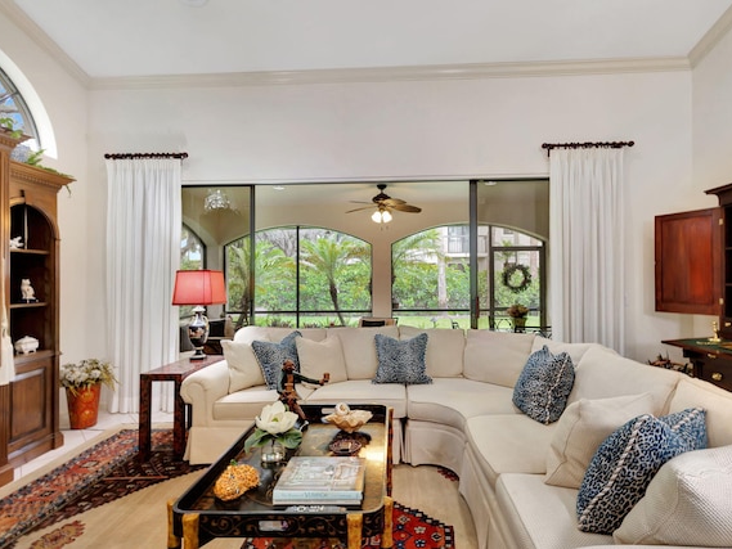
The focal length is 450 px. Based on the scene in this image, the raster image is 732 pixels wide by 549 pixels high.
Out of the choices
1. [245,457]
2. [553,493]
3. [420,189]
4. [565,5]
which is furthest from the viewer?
[420,189]

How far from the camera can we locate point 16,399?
3110 mm

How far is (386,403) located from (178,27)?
3.29 m

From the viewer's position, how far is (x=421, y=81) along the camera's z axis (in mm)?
4177

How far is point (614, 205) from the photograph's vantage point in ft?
12.9

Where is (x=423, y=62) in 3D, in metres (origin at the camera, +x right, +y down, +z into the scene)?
(0.53, -1.92, 4.03)

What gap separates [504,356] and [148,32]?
3.83 meters

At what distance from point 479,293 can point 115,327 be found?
139 inches

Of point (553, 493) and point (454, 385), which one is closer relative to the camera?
point (553, 493)

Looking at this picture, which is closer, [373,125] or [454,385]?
[454,385]

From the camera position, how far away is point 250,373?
3432mm

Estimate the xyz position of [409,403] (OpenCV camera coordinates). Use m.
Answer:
(0.31, 0.90, 3.13)

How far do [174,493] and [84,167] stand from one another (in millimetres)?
3307

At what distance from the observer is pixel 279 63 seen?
4089 mm

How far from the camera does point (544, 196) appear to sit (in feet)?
14.1

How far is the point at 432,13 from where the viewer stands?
11.0ft

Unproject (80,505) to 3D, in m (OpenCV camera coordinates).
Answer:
(-1.62, 1.31, 2.58)

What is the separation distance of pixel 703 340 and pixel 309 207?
230 inches

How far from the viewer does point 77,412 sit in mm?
3874

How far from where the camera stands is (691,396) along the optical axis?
1.68 meters

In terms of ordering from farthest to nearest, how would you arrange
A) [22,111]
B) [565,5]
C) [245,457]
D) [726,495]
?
[22,111]
[565,5]
[245,457]
[726,495]

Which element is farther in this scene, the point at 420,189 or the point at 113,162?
the point at 420,189

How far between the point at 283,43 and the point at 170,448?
132 inches
